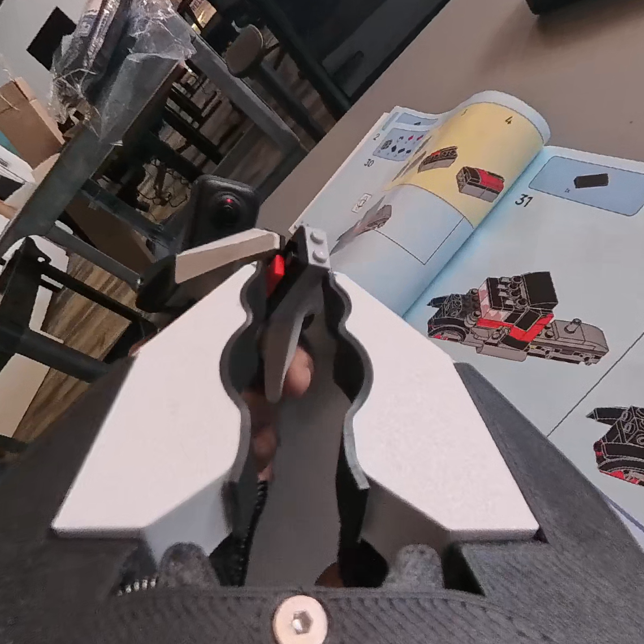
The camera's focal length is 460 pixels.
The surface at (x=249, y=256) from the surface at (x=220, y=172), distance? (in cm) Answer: 234
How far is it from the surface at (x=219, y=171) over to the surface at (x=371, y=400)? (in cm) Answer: 242
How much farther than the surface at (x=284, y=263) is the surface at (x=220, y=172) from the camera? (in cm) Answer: 216
